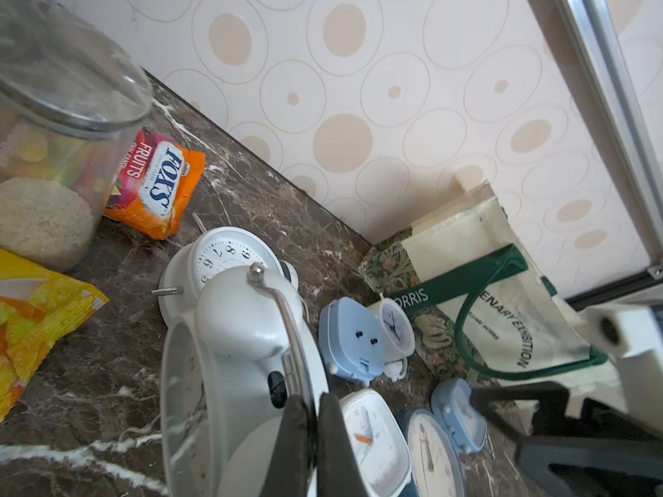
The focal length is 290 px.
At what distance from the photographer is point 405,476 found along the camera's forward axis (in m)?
0.310

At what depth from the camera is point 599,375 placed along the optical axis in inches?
17.55

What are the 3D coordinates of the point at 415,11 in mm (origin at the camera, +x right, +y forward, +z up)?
(108, 379, 288)

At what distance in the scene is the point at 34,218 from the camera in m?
0.160

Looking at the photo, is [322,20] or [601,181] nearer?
[322,20]

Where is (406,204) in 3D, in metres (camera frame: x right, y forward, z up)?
(0.152, 0.608, 0.085)

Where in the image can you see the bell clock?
(229, 253)

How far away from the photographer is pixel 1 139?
117 mm

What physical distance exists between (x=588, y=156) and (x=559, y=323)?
32.1 centimetres

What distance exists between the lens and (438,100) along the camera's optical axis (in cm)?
46.2

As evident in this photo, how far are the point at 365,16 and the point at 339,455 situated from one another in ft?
1.497

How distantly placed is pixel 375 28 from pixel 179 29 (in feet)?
0.872

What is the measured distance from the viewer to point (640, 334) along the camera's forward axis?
8.20 inches

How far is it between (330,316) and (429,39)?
377 millimetres

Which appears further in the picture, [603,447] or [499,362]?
[499,362]

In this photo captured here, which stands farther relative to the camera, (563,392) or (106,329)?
(563,392)

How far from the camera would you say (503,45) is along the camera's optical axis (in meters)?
0.413

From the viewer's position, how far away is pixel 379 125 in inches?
19.18
